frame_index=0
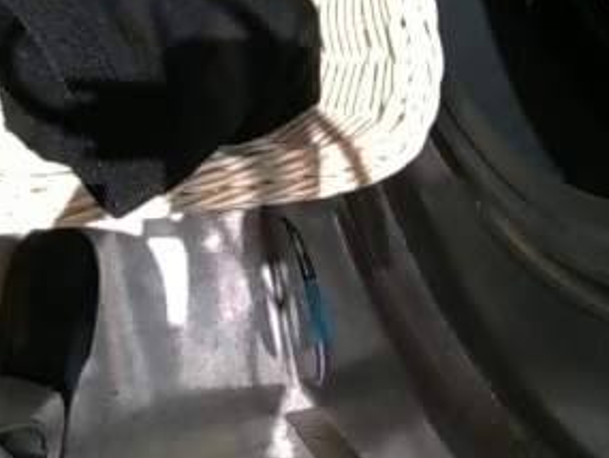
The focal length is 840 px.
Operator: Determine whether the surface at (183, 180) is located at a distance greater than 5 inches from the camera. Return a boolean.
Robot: True
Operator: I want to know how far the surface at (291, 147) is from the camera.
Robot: 11.1 inches.
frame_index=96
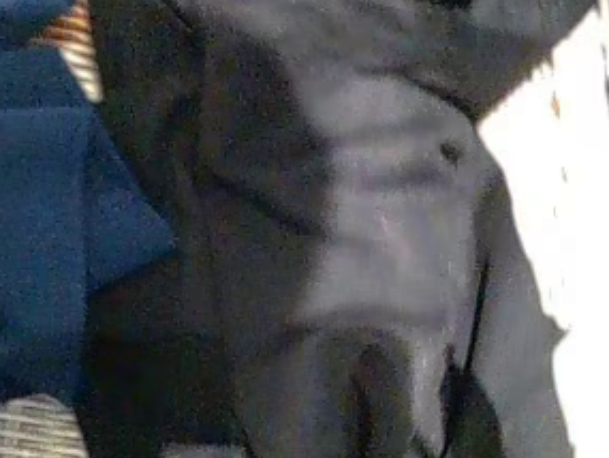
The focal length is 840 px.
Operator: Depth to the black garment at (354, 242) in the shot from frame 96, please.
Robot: 10.8 inches.
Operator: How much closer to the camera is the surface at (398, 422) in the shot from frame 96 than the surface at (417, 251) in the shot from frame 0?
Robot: 1.9 inches.
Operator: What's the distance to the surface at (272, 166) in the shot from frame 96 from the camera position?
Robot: 10.7 inches.
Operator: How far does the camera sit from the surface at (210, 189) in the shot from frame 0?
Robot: 10.9 inches.
